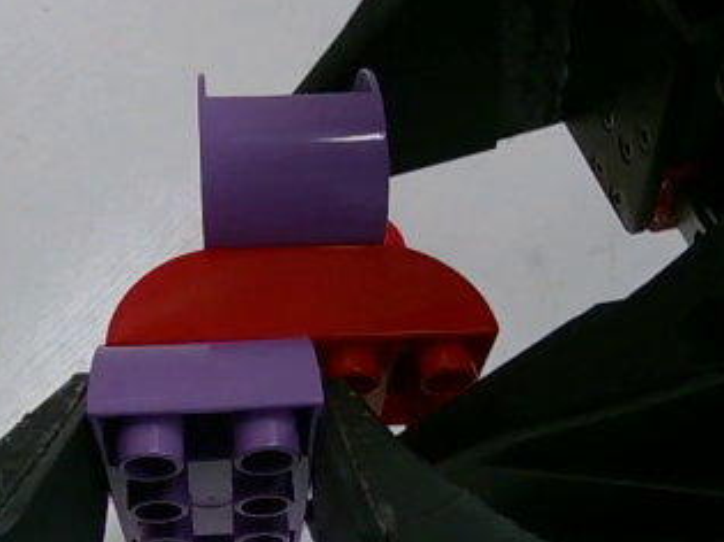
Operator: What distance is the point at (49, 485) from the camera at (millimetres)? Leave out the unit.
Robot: 96
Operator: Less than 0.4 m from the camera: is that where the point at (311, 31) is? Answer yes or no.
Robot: no
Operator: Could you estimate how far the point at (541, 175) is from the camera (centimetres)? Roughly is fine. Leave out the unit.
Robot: 53
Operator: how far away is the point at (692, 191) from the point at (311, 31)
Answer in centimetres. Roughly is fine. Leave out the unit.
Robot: 36
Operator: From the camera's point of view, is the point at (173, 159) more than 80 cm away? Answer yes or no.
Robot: no
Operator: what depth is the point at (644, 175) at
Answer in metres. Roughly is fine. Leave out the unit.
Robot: 0.19
